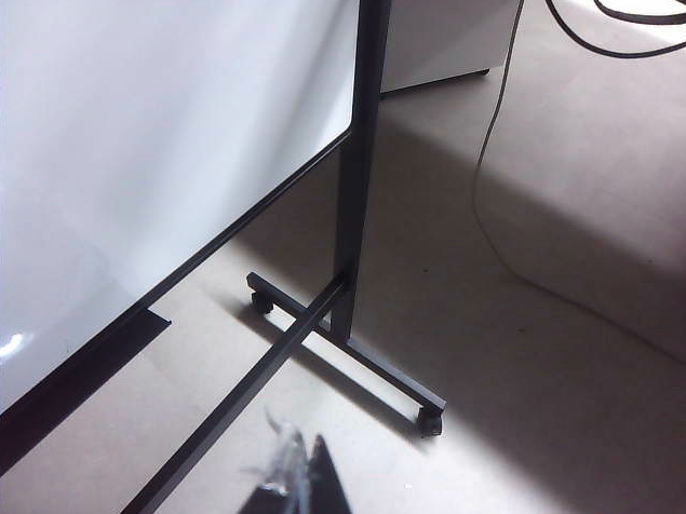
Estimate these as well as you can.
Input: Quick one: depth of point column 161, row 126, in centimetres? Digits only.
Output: 34.5
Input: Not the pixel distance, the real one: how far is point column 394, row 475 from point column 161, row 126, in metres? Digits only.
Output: 0.874
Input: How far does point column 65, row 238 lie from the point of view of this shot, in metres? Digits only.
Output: 0.327
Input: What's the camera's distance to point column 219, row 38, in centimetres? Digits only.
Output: 34.9
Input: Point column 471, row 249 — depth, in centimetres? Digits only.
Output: 135.7
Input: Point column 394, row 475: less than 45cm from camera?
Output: No
